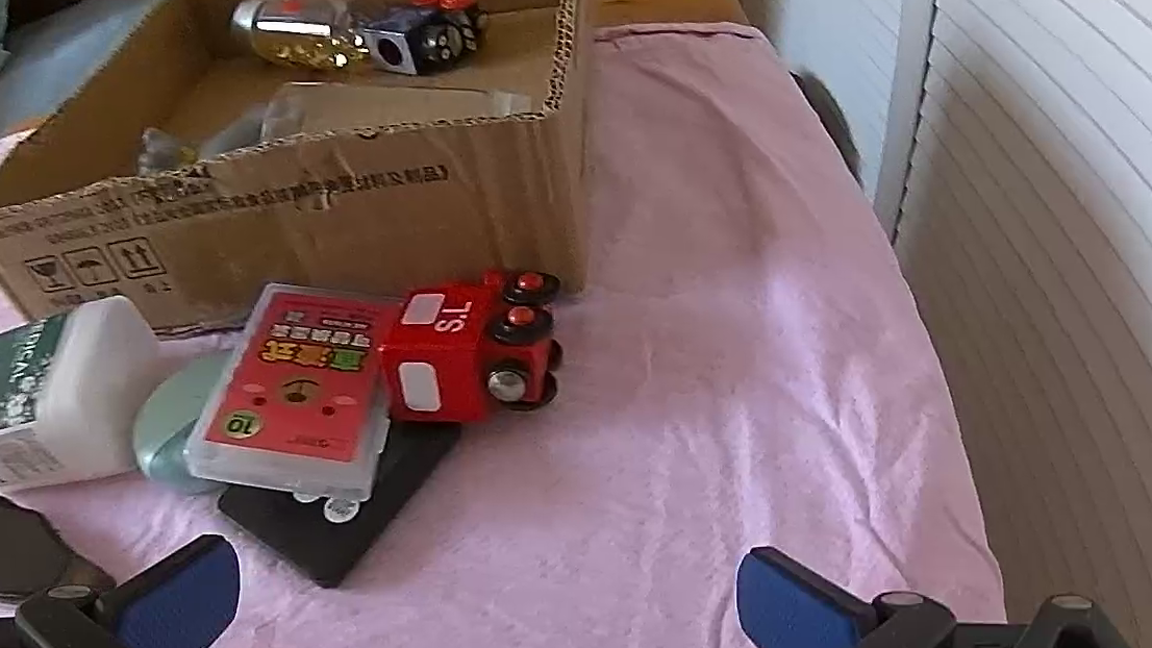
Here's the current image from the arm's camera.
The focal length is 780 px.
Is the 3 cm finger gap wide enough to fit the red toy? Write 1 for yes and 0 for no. 0
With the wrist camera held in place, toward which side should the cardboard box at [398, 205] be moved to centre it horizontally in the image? right
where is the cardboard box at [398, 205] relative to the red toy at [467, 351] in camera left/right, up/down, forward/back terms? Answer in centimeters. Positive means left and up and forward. [2.2, 4.6, 2.2]
